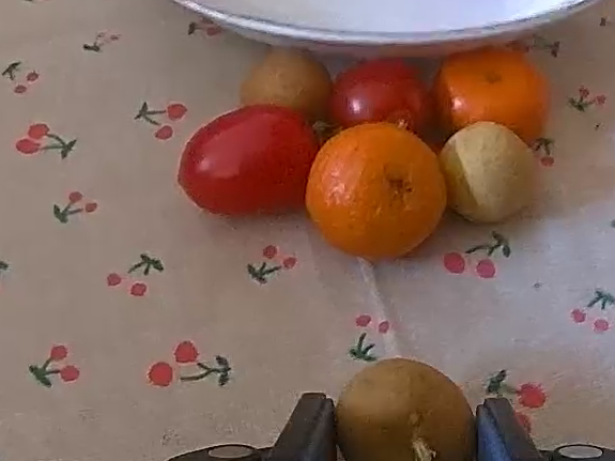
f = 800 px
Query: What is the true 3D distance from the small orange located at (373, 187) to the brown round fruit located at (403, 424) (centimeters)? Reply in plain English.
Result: Around 6.6 centimetres.
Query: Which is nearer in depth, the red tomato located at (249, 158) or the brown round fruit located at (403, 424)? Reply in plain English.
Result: Closer: the brown round fruit
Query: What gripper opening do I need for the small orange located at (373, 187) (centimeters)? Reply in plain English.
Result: Best guess: 3.4 centimetres.
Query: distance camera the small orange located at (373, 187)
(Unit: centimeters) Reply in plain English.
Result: I'd estimate 18.8 centimetres.
